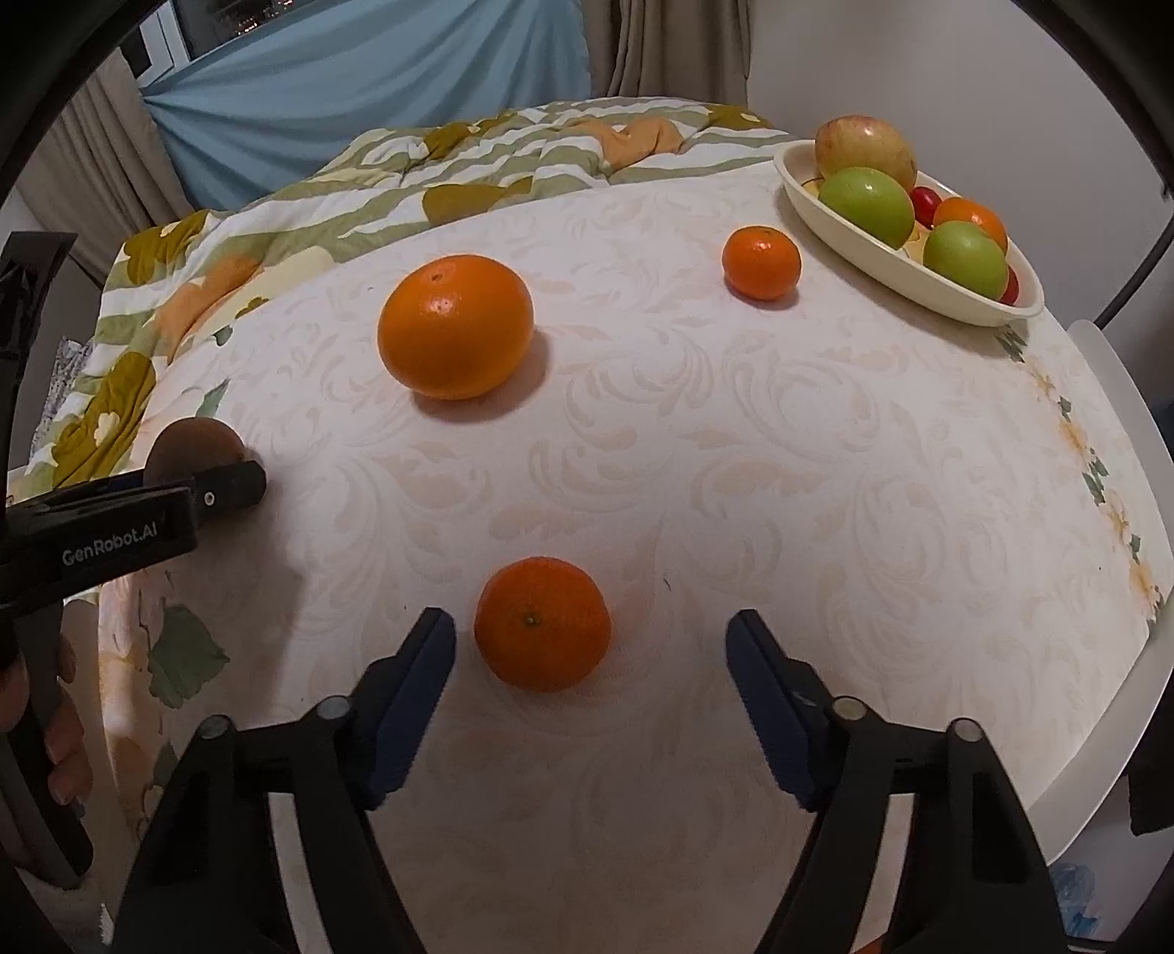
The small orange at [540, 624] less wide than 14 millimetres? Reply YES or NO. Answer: NO
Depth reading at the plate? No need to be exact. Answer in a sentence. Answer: The distance from the camera to the plate comes out to 161 millimetres.
